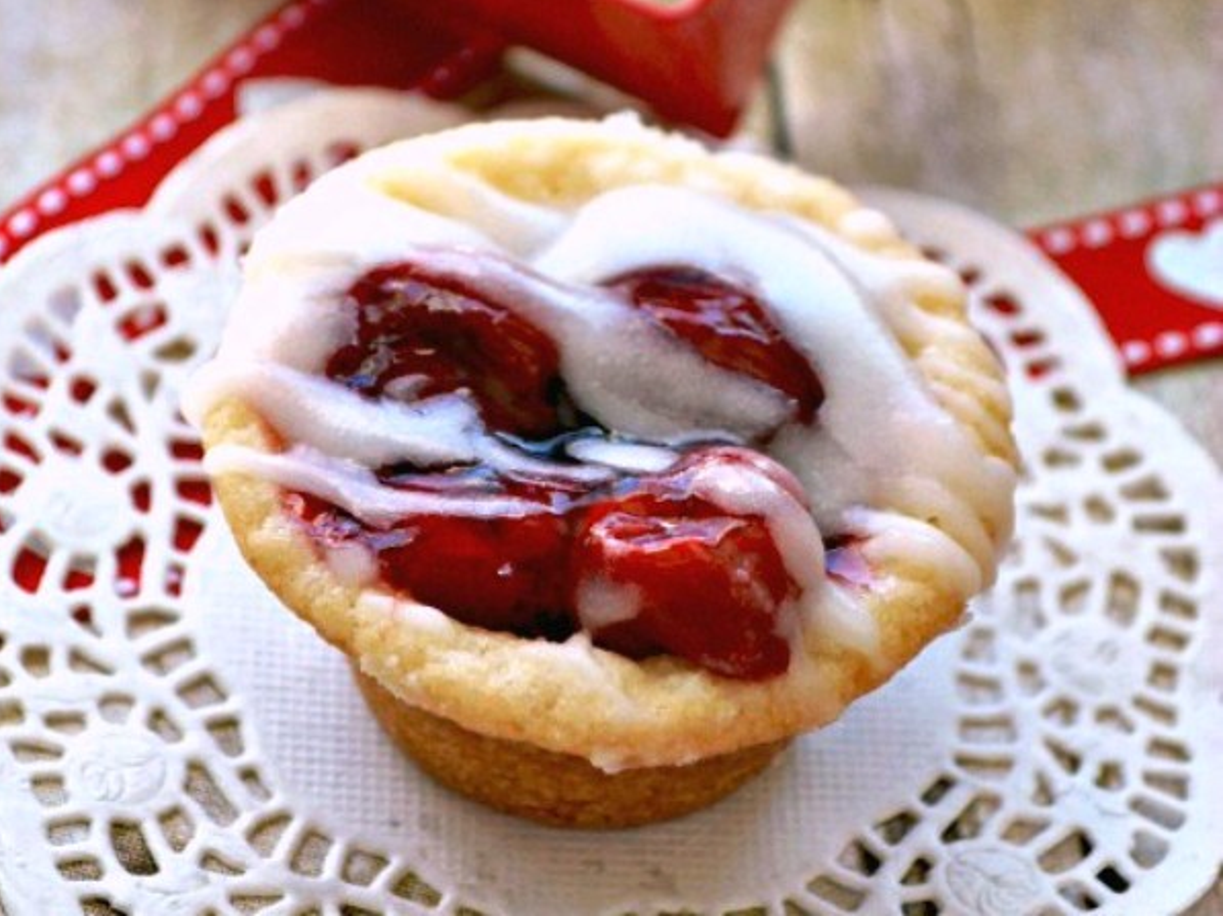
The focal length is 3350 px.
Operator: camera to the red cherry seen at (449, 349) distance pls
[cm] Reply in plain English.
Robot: The distance from the camera to the red cherry seen at (449, 349) comes out to 26.2 cm.
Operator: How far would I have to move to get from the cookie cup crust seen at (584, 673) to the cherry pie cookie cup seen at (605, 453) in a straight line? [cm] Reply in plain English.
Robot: The cherry pie cookie cup seen at (605, 453) lies at a distance from the cookie cup crust seen at (584, 673) of about 1.9 cm.
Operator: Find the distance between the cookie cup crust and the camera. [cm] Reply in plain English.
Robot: From the lens, the cookie cup crust is about 24.8 cm away.
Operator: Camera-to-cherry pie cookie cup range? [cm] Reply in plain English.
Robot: From where the picture was taken, the cherry pie cookie cup is about 25.9 cm away.
